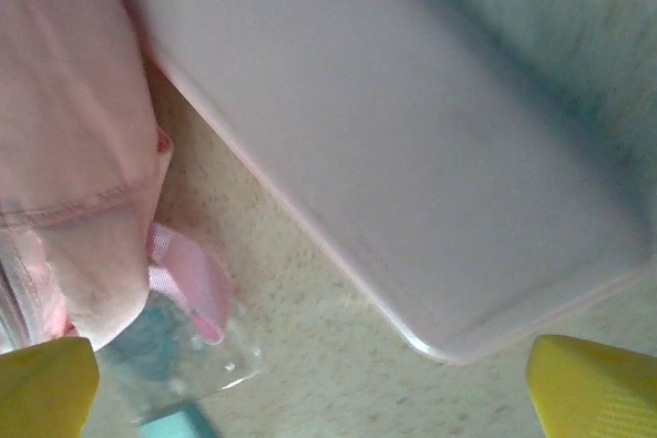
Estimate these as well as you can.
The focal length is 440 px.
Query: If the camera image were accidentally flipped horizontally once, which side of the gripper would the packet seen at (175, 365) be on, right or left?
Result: Right
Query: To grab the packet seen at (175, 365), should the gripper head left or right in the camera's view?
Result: Left
